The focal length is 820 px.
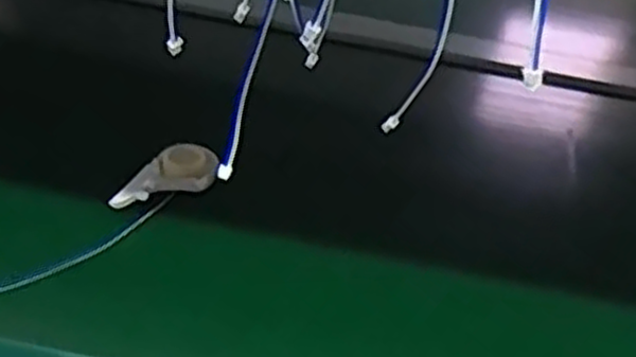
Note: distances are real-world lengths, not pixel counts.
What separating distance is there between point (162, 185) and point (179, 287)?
0.083 m

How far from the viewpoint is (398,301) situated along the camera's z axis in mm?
590

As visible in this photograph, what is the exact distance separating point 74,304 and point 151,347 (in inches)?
2.19

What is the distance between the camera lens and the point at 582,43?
1296 mm

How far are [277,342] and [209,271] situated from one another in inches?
2.65

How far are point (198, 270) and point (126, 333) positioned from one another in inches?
2.49

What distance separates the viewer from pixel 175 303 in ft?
1.761

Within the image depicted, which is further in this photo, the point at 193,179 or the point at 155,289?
the point at 193,179

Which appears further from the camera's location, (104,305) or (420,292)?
(420,292)

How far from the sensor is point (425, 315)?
588 millimetres

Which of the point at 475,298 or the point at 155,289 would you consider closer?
the point at 155,289

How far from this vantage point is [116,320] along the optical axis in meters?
0.519

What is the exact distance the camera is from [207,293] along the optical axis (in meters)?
0.547

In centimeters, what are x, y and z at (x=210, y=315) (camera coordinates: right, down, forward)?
(-7.2, 9.1, 54.4)

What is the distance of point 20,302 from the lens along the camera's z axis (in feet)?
1.671

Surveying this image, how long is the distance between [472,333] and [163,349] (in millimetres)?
219

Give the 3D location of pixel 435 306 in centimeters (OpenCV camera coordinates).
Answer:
(8.5, 9.3, 59.1)

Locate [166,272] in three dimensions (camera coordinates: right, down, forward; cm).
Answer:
(-10.1, 6.3, 54.4)

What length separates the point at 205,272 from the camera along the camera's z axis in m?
0.553

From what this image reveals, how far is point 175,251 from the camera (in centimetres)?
55.5
